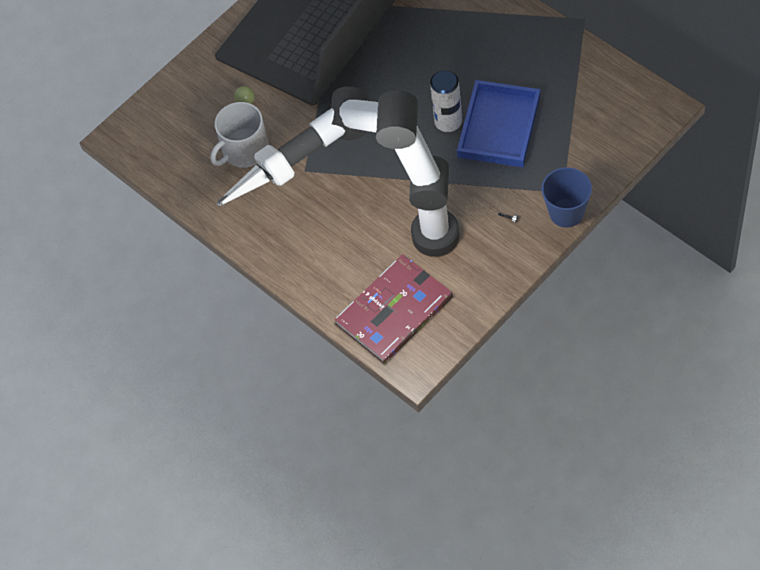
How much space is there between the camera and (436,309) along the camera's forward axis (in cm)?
318.9

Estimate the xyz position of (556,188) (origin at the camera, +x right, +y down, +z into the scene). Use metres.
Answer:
(0.324, -0.176, 3.260)

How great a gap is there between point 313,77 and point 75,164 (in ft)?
4.017

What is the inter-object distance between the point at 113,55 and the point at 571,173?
71.43 inches

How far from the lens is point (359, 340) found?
3165 millimetres

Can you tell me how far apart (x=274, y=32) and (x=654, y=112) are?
0.765 meters

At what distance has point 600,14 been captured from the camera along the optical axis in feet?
12.358

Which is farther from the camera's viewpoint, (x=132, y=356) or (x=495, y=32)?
(x=132, y=356)

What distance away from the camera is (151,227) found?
172.79 inches

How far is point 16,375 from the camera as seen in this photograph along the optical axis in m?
4.219

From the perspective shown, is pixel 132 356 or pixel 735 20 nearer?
pixel 735 20

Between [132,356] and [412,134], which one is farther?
[132,356]

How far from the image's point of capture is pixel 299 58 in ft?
11.445

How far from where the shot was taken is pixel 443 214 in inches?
125.11

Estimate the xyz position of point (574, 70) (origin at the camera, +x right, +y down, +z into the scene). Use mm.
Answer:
(375, -413, 3430)

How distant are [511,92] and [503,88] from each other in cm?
1.8

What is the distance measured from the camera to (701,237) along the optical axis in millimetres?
4156

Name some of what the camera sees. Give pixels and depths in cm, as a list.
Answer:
- ball (244, 95): 342.8 cm
- mug (239, 134): 342.4 cm
